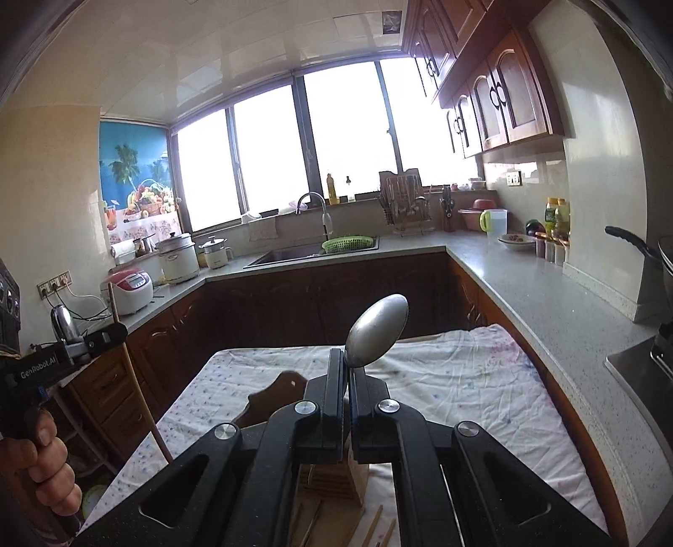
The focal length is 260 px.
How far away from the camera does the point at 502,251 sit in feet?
2.955

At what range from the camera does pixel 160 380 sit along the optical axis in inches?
38.44

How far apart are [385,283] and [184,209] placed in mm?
1808

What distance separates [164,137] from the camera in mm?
1540

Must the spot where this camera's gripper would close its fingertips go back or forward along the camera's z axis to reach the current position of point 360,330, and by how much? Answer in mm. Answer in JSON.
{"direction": "back", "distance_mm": 25}

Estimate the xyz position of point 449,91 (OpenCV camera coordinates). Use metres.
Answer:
(0.611, -1.122, 1.065)

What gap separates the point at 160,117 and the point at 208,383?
7.201ft

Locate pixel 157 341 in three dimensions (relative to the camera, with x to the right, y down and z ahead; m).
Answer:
(-0.882, 0.251, 0.990)

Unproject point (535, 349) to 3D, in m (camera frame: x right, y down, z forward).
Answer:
(0.361, 0.114, 0.374)

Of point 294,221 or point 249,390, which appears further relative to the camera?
point 294,221

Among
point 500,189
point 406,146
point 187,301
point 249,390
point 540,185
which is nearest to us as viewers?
point 249,390

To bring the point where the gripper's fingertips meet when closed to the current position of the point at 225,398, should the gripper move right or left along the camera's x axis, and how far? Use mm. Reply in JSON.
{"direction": "left", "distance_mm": 235}

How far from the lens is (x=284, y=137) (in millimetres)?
1681

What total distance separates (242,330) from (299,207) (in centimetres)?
87.3

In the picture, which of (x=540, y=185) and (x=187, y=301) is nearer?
(x=540, y=185)

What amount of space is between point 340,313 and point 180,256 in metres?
1.023

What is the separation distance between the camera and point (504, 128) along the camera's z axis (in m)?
0.750

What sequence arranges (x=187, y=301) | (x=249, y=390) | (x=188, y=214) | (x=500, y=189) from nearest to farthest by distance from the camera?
(x=249, y=390)
(x=187, y=301)
(x=500, y=189)
(x=188, y=214)

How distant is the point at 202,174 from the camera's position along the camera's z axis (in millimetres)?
1805

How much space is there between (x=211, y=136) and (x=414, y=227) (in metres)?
1.773

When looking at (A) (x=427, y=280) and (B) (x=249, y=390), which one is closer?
(B) (x=249, y=390)

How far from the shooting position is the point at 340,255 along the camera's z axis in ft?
4.280

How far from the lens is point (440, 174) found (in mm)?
1657

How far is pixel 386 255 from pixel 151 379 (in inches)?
50.96

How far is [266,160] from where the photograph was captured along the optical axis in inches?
69.16

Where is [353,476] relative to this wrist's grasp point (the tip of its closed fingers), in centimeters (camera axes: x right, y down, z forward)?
(1.1, 14.4, 7.1)

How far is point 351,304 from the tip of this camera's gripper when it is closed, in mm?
1254
